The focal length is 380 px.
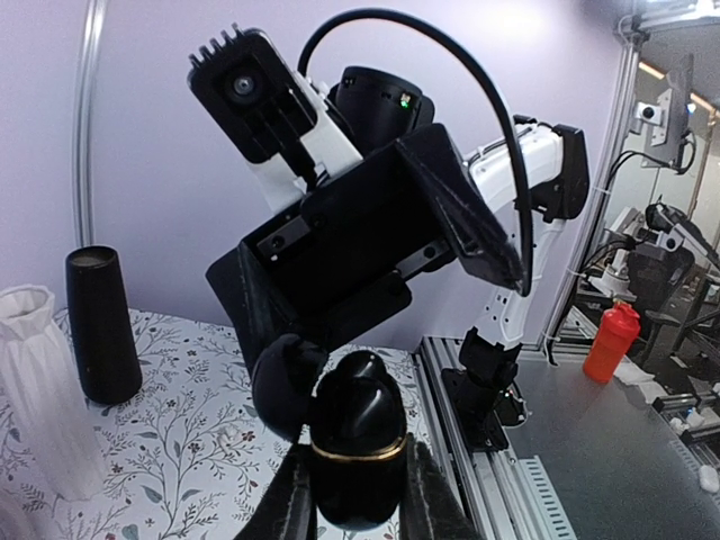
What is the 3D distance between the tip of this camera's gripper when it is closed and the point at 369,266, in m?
0.10

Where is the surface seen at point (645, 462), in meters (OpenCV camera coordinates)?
(0.495, 0.340, 0.468)

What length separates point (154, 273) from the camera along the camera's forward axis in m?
0.71

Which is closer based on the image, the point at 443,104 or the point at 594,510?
the point at 594,510

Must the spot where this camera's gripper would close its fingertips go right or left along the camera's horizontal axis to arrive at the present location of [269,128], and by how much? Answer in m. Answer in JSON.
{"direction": "left", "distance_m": 0.035}

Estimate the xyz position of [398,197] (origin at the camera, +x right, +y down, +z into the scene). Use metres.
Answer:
(0.019, -0.030, 0.166)

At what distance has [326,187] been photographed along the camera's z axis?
0.519ft

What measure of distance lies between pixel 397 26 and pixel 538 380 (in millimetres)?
705

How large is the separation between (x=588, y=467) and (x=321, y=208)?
0.59 metres

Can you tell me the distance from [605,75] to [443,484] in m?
0.81

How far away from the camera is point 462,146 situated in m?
0.64

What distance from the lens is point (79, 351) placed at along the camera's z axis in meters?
0.41

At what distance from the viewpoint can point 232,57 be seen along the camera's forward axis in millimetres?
123

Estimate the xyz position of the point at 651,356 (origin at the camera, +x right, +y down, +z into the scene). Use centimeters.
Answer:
(154.5, 47.7, 155.8)

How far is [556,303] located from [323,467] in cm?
81.6

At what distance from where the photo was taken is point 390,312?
17.9cm

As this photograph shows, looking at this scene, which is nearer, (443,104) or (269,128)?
(269,128)

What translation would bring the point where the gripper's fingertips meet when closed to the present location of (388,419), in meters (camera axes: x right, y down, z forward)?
(0.007, -0.019, -0.017)

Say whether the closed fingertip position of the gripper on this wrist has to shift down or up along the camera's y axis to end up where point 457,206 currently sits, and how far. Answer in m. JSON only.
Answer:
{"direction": "up", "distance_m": 0.071}

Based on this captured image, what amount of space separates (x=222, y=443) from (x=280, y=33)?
0.63 m

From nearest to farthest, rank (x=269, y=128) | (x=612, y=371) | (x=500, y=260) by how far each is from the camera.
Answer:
(x=500, y=260), (x=269, y=128), (x=612, y=371)

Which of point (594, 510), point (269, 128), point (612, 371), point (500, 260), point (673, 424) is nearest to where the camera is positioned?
point (500, 260)

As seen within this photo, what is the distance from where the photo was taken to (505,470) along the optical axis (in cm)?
46.1

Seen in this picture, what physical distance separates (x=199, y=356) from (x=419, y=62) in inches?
24.25

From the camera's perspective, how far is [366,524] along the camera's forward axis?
7.5 centimetres

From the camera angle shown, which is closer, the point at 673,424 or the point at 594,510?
the point at 594,510

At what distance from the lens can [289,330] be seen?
0.15m
